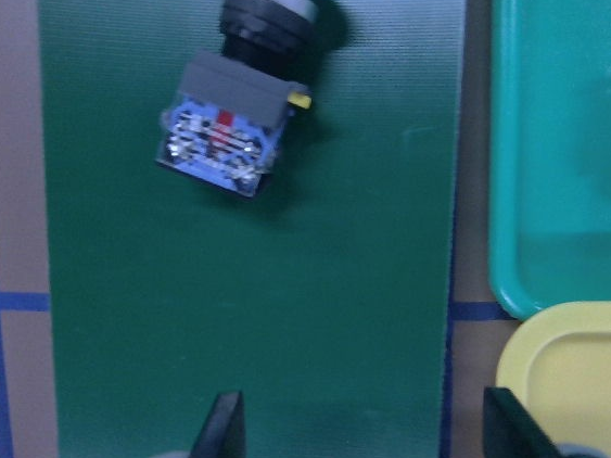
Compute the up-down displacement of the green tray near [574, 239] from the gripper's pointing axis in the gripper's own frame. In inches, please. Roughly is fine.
2 in up.
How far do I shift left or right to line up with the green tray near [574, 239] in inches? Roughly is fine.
4 in right.
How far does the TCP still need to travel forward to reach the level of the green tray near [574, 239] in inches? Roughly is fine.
4 in.
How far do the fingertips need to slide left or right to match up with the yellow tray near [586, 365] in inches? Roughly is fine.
5 in right.
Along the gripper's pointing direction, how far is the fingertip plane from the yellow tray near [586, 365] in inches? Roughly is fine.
4 in.
